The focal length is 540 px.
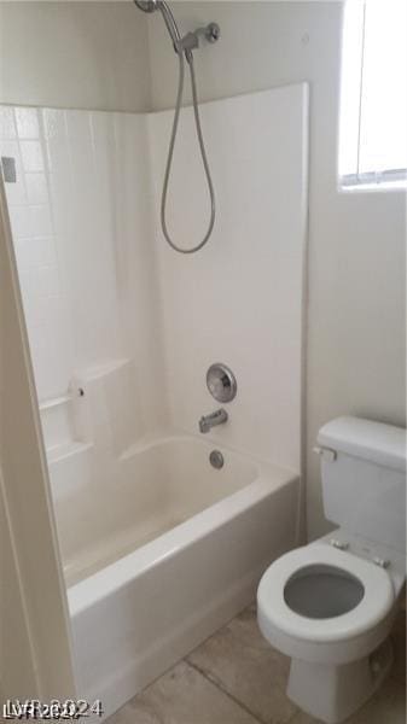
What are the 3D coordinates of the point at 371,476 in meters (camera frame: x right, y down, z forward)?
(0.51, 0.35, 1.65)

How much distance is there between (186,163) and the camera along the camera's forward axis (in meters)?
2.09

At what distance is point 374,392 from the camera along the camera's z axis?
1.79 m

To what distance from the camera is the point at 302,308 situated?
6.18 ft

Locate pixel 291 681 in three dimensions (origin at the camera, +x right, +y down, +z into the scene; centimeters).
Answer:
(27, 97, 165)

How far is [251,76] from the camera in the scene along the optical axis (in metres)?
1.82

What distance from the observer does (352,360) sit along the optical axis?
1.83 meters

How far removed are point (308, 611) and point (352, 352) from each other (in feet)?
2.74

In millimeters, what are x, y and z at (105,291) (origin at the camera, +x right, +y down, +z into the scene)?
(-399, -288, 2223)

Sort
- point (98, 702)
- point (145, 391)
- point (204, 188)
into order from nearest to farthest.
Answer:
1. point (98, 702)
2. point (204, 188)
3. point (145, 391)

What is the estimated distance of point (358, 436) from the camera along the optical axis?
168 centimetres

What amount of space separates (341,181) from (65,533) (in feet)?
5.39

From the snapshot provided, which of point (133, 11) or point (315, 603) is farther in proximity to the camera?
point (133, 11)

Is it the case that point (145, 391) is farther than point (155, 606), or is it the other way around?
point (145, 391)

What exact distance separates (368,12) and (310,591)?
1.76m

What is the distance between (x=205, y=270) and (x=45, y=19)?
3.34 ft

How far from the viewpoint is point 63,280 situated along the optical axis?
6.82 feet

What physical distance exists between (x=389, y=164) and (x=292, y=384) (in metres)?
0.79

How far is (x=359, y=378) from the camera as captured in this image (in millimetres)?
1822

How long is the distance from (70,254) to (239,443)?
1008mm

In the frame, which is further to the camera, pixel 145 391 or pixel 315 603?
pixel 145 391

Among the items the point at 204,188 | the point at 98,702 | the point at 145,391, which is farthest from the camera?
the point at 145,391

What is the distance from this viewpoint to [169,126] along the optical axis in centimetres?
210
